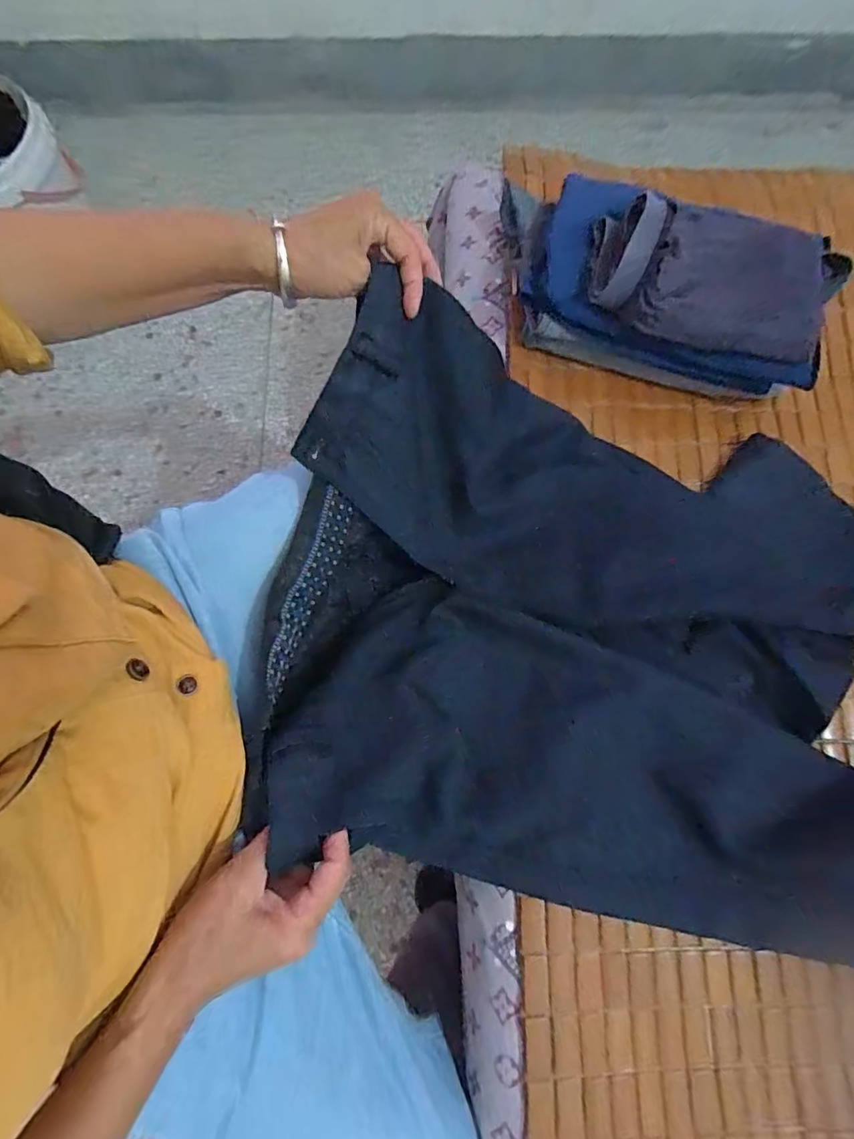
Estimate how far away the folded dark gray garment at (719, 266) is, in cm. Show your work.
Opposite edges: (589, 246), (824, 307)
Actual size: about 21.3 cm
Apparent size = sqrt((824 - 589)^2 + (307 - 246)^2) = 243 px
Focal length: about 500 px
Depth = focal length * actual size / apparent size = 500 * 21.3 / 243 = 43.8 cm
